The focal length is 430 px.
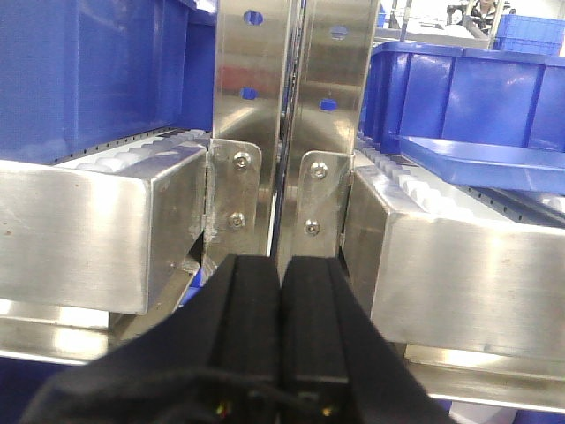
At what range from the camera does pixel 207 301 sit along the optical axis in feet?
0.284

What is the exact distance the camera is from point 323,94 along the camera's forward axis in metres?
0.307

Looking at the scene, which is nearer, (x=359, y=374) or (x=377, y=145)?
(x=359, y=374)

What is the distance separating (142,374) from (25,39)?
29.7 cm

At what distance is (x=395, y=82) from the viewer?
67.5 cm

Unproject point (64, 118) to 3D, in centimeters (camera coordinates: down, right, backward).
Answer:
(-5.7, -16.0, -33.6)

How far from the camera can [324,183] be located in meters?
0.324

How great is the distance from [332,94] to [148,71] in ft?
0.946

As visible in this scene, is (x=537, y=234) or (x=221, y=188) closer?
(x=537, y=234)

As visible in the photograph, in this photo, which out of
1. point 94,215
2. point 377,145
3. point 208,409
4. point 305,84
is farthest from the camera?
point 377,145

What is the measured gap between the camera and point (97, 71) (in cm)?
37.5

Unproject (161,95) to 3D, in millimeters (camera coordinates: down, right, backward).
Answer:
(-126, -143, -568)

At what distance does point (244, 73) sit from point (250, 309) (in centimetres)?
24.6

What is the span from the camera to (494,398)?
9.49 inches

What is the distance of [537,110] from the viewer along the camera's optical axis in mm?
680

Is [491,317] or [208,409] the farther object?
[491,317]

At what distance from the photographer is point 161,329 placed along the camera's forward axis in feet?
0.247

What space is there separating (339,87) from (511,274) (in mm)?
163

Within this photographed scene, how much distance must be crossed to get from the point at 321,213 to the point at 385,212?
12.7 centimetres

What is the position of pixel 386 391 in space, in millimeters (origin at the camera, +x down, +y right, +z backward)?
(29, 17, -64)

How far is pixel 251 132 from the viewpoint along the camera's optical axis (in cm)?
31.4

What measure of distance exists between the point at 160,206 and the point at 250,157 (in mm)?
117

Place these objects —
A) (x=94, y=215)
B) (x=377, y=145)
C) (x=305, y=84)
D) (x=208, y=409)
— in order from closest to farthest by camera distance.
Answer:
1. (x=208, y=409)
2. (x=94, y=215)
3. (x=305, y=84)
4. (x=377, y=145)
